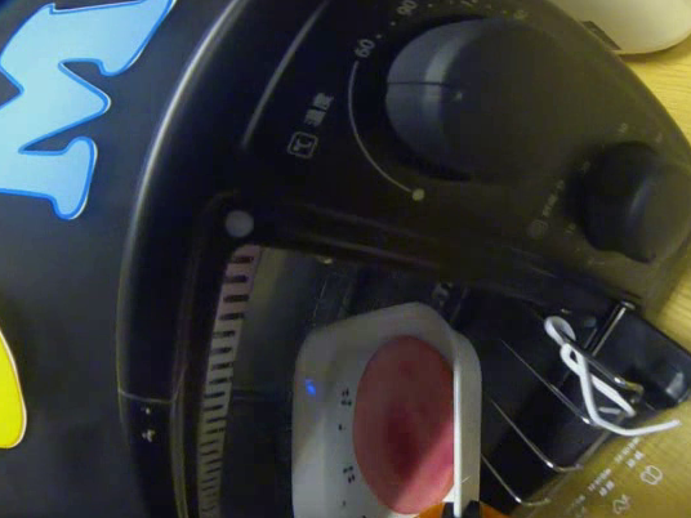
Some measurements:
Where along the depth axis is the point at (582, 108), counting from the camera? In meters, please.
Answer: 0.078 m
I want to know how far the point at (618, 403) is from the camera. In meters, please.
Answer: 0.105 m
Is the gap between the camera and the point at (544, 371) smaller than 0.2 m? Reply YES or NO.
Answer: YES
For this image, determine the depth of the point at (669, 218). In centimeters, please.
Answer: 8.9 cm
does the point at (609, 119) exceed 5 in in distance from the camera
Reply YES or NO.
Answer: NO
